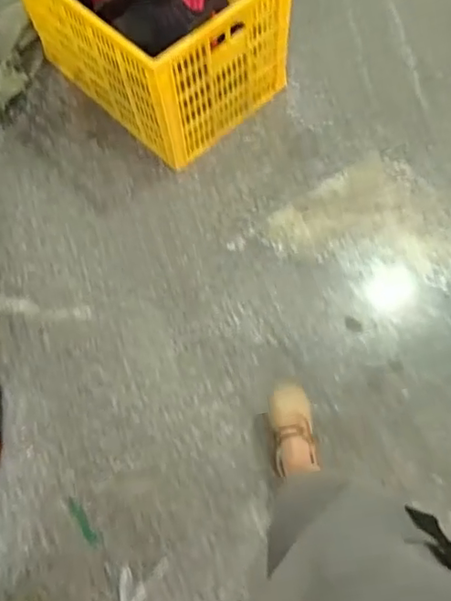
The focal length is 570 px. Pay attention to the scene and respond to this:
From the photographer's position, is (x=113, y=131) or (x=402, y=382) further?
(x=113, y=131)

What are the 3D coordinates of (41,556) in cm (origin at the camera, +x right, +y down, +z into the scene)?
(-38.8, 53.7, 125.4)

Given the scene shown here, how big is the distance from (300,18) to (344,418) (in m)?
1.288

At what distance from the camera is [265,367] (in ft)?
4.552

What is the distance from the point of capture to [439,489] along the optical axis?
49.64 inches

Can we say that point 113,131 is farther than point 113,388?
Yes

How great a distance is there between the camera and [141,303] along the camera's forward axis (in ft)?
4.776

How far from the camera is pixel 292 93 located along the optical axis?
5.555 feet

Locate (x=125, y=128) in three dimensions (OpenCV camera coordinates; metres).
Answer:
(-0.293, -0.503, 1.638)

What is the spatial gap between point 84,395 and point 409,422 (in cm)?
75.1

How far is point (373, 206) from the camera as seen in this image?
5.050 feet

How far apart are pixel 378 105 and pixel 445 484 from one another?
1076 millimetres

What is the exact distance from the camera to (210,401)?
4.450ft

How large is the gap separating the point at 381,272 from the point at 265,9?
0.742 metres

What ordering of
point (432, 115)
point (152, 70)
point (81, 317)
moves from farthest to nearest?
point (432, 115)
point (81, 317)
point (152, 70)

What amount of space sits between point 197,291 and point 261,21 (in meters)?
0.723

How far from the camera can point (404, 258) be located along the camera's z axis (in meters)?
1.490

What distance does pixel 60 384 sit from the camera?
4.556 feet

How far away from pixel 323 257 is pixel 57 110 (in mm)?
935

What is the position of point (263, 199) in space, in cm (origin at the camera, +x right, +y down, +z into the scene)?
(10.5, -28.0, 156.6)

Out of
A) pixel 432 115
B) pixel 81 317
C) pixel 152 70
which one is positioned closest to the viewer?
pixel 152 70

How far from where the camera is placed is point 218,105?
1.528 metres

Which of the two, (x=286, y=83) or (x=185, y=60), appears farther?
(x=286, y=83)
